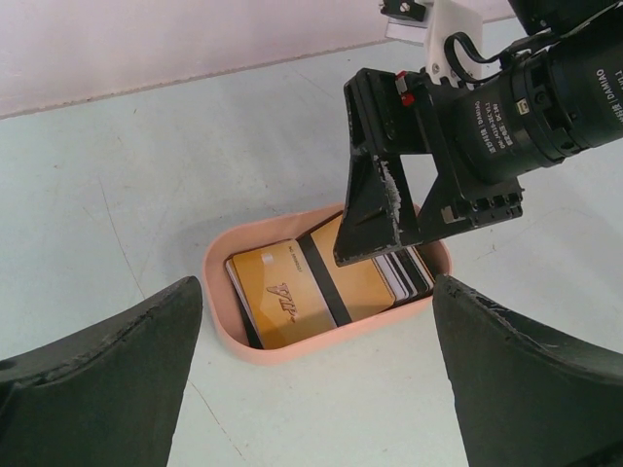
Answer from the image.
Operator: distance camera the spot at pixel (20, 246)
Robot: 32.4 cm
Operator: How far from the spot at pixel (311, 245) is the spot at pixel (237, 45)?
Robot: 24.9 cm
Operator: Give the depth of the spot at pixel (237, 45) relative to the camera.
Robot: 44.8 cm
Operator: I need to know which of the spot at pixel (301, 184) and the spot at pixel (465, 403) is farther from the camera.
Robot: the spot at pixel (301, 184)
